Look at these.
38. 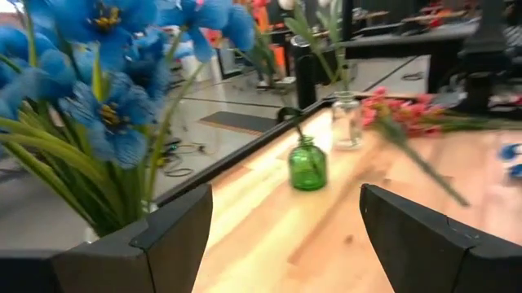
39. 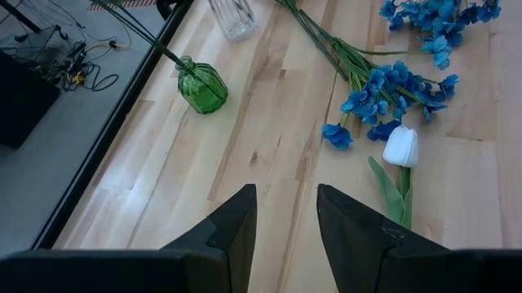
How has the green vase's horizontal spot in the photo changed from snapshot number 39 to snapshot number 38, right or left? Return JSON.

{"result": "right"}

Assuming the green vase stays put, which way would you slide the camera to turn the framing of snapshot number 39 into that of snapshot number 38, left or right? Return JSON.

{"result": "left"}

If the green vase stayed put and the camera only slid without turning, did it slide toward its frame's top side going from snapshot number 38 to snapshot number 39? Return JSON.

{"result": "no"}

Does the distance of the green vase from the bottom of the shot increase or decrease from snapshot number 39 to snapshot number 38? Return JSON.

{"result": "decrease"}

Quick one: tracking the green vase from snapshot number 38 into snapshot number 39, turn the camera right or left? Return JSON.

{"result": "left"}

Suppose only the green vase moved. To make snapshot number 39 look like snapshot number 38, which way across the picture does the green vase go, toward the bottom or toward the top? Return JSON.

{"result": "toward the bottom"}

